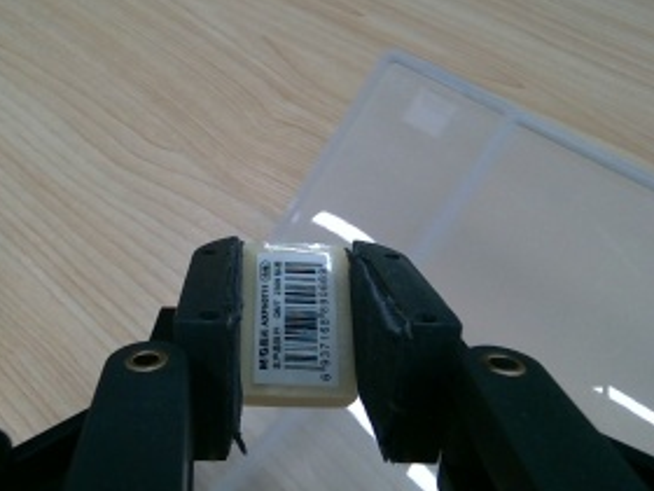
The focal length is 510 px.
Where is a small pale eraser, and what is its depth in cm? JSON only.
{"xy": [297, 340], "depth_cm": 8.8}
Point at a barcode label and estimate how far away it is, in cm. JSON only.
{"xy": [293, 298], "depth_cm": 9.2}
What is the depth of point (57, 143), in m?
0.23
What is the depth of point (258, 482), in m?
0.14
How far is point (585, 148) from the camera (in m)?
0.23
